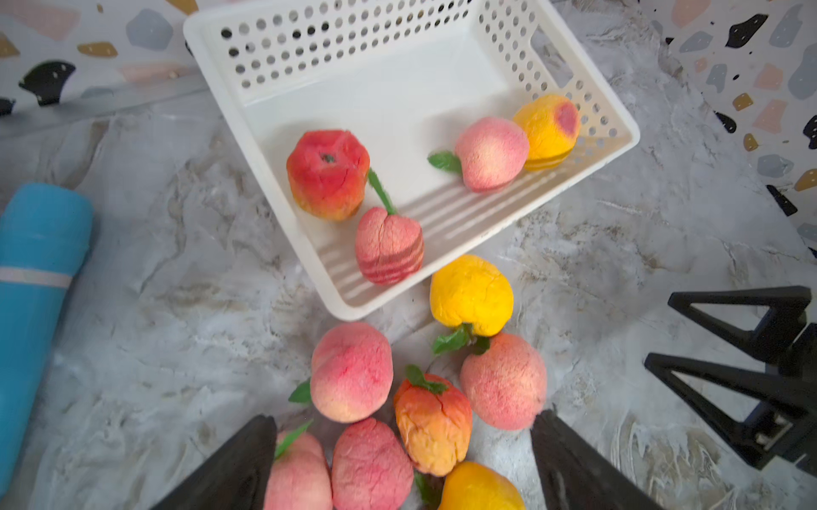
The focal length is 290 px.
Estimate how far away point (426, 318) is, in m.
0.284
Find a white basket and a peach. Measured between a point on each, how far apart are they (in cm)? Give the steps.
White basket: at (387, 69), depth: about 33.8 cm
Peach: at (353, 374), depth: about 19.5 cm
Difference in the image plane: about 28.5 cm
Depth difference = 33.8 - 19.5 = 14.3 cm
Total distance = sqrt(difference in the image plane^2 + depth difference^2) = sqrt(28.5^2 + 14.3^2) = 31.9 cm
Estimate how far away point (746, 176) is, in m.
0.425
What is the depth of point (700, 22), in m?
0.458
